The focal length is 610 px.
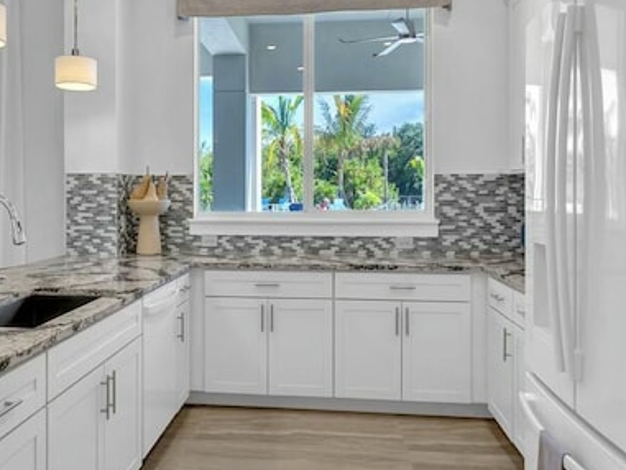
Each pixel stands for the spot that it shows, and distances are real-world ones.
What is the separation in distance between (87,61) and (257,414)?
217 centimetres

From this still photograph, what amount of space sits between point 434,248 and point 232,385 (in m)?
1.51

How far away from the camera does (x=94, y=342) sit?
2.12 m

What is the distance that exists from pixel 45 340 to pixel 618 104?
5.07 ft

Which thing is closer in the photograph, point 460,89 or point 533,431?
point 533,431

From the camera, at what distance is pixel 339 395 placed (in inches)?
141

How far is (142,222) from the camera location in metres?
3.84

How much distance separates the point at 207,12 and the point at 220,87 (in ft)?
1.69

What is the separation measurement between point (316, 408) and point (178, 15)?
2.64m

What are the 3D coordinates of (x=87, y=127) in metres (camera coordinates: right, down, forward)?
(-1.43, -0.68, 3.72)

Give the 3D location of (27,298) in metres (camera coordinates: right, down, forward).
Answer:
(-1.17, 0.26, 2.44)

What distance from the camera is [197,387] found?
11.9ft

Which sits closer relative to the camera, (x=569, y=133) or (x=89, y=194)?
(x=569, y=133)

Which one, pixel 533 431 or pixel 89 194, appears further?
pixel 89 194

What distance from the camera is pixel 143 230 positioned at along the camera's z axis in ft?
12.6

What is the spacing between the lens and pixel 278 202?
4.13m

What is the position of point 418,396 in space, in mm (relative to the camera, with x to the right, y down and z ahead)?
(576, 894, 3584)

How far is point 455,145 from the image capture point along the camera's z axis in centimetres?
394

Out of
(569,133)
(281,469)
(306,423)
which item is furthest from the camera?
(306,423)

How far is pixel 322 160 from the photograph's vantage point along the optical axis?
409cm

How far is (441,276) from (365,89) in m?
1.35

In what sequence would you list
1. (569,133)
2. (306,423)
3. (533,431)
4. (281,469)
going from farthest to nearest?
1. (306,423)
2. (281,469)
3. (533,431)
4. (569,133)

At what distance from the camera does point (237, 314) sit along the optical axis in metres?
3.57
